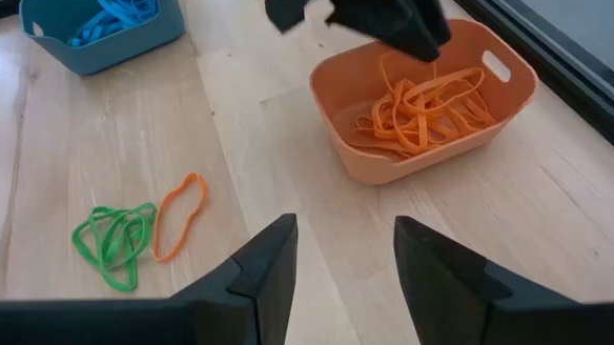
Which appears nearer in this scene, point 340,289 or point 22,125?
point 340,289

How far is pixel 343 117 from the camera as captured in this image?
304 millimetres

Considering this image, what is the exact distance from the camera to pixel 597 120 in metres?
0.273

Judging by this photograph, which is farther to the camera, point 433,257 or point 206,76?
point 206,76

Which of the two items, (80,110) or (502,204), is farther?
(80,110)

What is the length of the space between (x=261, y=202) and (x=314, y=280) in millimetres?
77

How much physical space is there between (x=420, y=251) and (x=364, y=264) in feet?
0.540

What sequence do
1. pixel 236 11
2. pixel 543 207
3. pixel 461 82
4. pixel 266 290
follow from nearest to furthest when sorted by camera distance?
pixel 266 290, pixel 543 207, pixel 461 82, pixel 236 11

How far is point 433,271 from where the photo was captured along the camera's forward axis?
0.255 ft

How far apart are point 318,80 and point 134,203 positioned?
0.609 feet

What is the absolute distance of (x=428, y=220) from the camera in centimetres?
25.4

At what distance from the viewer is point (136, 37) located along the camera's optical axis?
372mm

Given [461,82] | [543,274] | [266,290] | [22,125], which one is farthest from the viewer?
[22,125]

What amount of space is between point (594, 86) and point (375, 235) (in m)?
0.225

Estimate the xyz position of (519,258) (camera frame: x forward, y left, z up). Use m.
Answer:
(0.231, -0.148, -0.060)

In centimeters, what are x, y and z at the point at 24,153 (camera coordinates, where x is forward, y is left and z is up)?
(33.6, 27.4, 1.9)

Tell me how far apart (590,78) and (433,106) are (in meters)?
0.135

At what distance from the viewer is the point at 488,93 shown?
0.929ft

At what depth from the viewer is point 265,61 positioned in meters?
0.365

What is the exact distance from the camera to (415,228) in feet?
0.307

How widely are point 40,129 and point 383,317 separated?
0.372m

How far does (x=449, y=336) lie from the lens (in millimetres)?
72

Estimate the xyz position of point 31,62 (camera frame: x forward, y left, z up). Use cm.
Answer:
(41.3, 33.0, 13.2)
